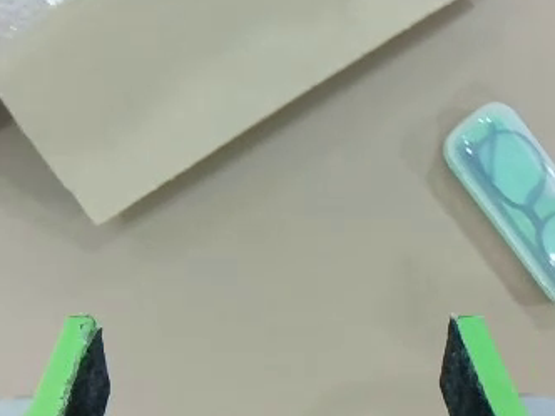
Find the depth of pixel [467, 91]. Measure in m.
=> 0.43
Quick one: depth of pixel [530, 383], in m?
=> 0.42
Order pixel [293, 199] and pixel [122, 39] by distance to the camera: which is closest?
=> pixel [122, 39]
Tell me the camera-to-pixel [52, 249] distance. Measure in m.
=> 0.41
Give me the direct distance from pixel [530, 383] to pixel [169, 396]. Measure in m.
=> 0.26
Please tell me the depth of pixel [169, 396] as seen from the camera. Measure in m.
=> 0.41
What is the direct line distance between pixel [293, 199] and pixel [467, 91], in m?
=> 0.15
